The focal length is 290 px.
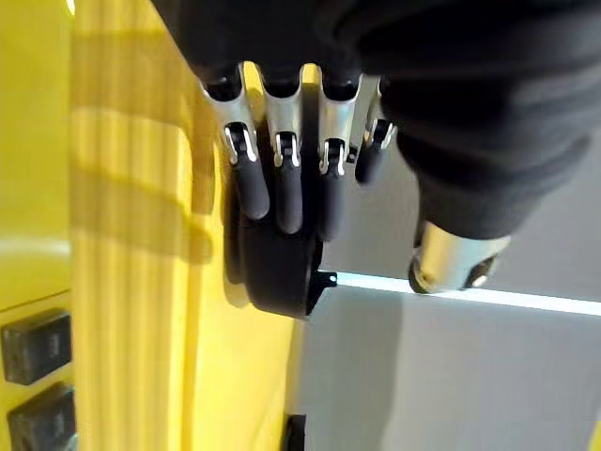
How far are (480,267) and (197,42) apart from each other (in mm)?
105

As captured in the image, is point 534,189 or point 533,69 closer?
point 533,69

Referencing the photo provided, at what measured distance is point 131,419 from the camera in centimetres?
13.3

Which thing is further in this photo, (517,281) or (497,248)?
(517,281)

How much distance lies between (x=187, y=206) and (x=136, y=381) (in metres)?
0.082

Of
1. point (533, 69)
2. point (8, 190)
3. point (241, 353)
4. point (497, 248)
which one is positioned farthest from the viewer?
point (8, 190)

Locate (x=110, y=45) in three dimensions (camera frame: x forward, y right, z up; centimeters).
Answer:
(11.1, -7.4, 7.5)

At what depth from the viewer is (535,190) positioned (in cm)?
6.5

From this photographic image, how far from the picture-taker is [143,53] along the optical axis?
0.365 ft

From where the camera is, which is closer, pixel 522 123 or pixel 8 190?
pixel 522 123

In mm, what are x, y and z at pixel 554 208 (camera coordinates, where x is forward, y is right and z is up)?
(588, 500, 69)

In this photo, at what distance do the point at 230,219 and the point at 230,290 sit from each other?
0.048m

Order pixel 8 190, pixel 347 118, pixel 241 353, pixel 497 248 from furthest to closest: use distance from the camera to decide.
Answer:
pixel 8 190
pixel 241 353
pixel 347 118
pixel 497 248

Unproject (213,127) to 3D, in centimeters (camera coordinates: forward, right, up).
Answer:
(12.3, -3.9, 4.8)

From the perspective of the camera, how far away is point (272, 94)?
97mm

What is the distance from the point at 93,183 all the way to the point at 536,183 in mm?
147

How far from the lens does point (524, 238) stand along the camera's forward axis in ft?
1.984

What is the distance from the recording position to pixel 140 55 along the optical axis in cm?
11.1

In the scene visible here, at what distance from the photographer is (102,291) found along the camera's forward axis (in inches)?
4.93

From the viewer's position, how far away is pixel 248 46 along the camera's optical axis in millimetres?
72

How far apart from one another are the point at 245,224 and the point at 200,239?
24 millimetres

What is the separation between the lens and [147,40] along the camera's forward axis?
0.363 feet

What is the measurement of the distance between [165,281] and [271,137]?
7.4 cm
